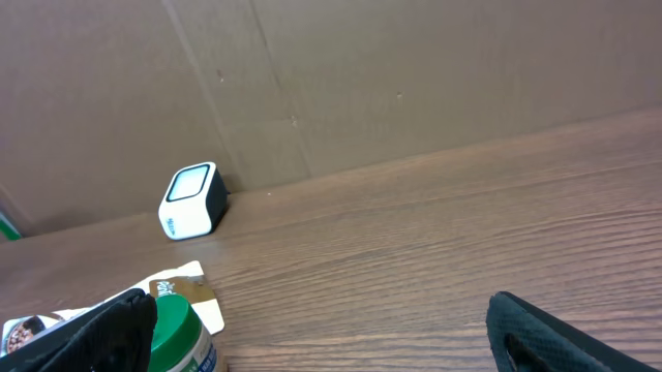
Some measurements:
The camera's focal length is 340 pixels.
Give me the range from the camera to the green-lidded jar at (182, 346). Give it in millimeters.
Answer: Maybe 254 millimeters.
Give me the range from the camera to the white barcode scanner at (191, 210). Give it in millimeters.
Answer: Maybe 549 millimeters.
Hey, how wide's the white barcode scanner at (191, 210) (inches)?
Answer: About 4.8 inches, judging by the image.
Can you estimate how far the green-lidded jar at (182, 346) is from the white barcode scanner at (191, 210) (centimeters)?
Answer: Just about 32.6 centimeters.
